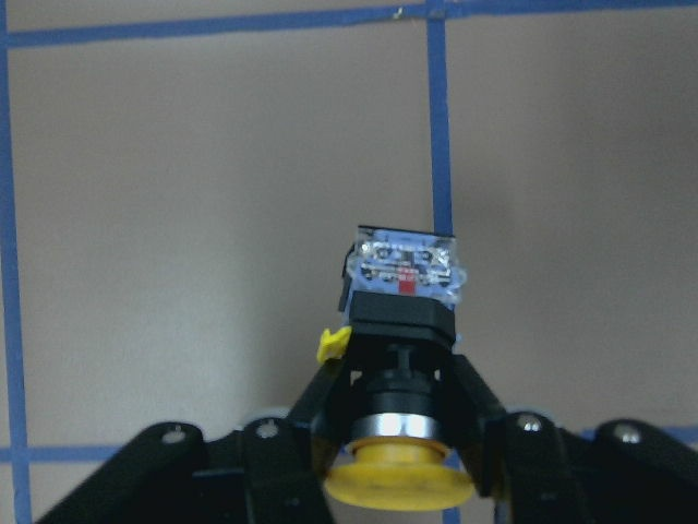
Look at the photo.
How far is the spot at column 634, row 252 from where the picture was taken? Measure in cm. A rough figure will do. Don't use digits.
twenty-six centimetres
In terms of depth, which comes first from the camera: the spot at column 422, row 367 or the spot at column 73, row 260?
the spot at column 422, row 367
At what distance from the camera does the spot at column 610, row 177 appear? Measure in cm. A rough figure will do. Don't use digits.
twenty-seven centimetres
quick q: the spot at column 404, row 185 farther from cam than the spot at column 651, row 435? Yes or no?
yes
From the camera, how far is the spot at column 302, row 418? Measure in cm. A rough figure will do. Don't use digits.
eleven centimetres
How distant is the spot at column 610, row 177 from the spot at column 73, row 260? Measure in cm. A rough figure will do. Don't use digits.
twenty-eight centimetres
